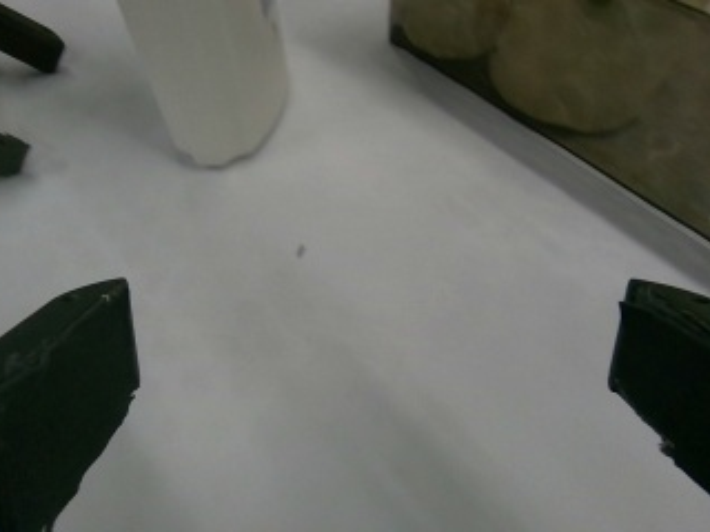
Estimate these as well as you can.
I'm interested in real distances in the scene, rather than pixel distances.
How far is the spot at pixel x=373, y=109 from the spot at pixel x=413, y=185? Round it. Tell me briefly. 2 inches
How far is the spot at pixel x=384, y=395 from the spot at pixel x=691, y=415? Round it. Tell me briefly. 4 inches
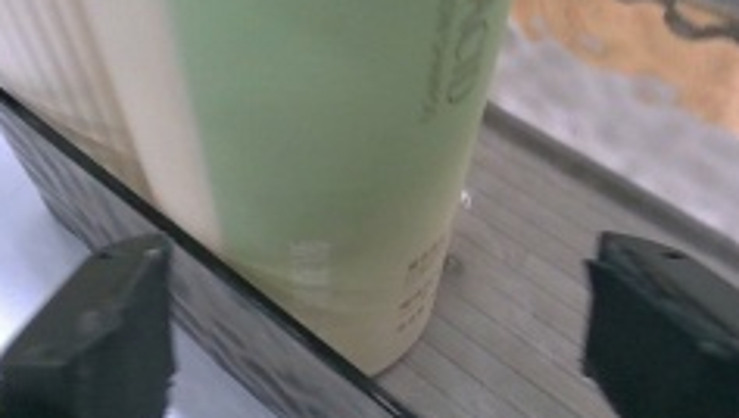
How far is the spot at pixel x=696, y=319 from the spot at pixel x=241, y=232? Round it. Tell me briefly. 3 inches
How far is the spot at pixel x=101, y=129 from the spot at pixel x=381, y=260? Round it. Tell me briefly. 3 inches
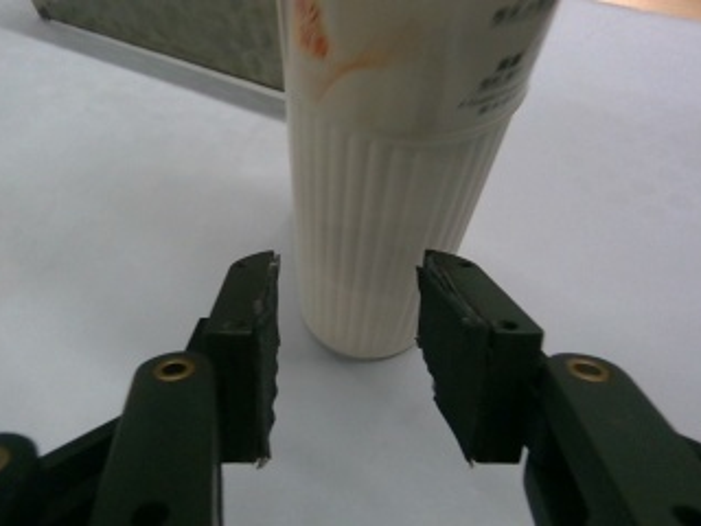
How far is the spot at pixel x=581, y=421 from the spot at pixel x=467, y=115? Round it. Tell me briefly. 3 inches
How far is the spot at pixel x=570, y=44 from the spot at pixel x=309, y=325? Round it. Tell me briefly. 11 inches
